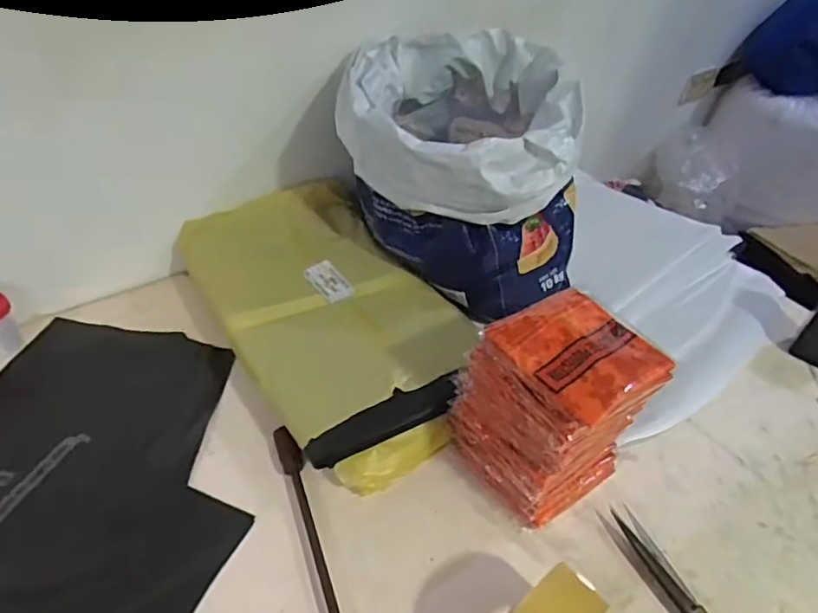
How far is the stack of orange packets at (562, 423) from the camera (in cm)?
58.4
